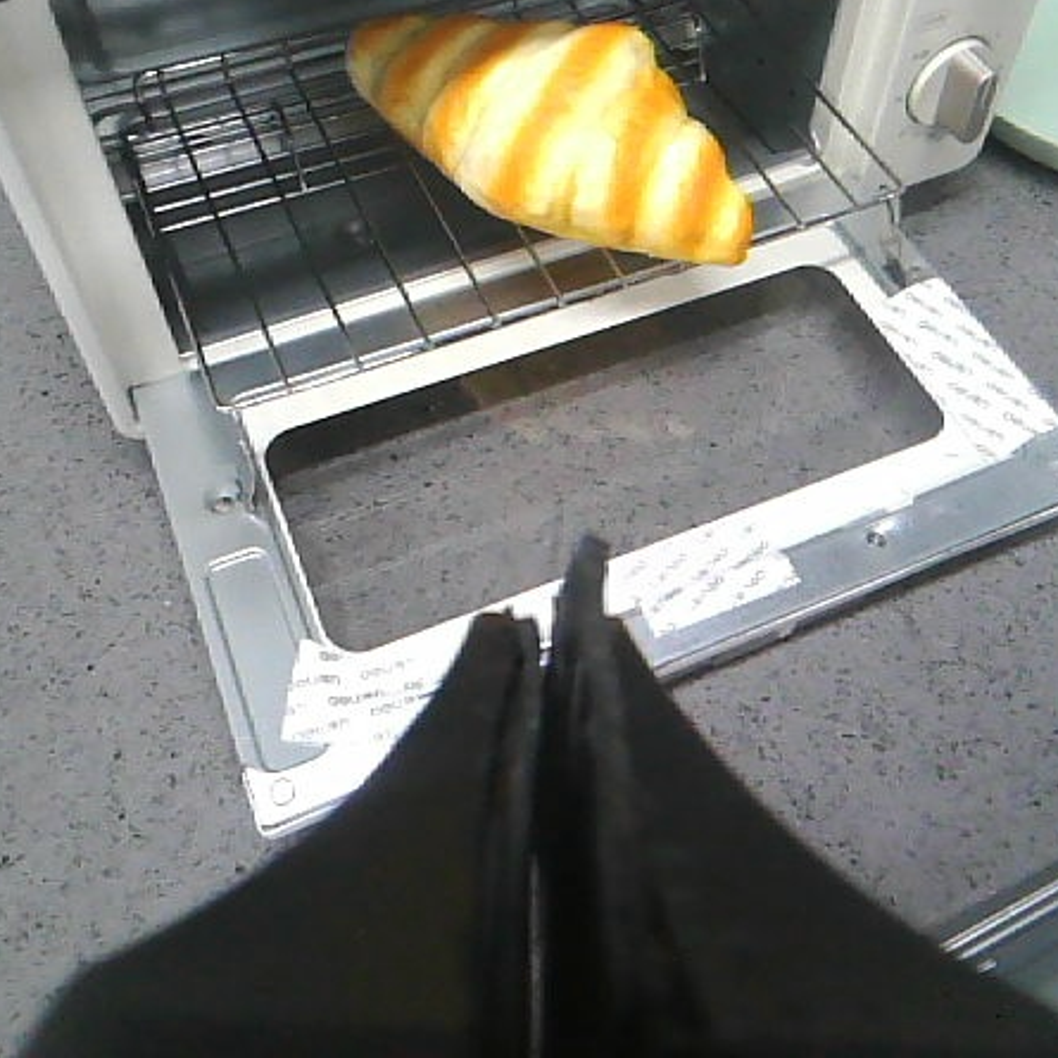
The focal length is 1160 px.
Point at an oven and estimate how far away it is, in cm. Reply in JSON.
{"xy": [345, 357], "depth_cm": 40.6}
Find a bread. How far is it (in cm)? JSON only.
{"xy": [555, 120], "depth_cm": 36.5}
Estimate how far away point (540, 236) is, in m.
0.446
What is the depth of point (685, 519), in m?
0.414
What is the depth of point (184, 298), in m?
0.422
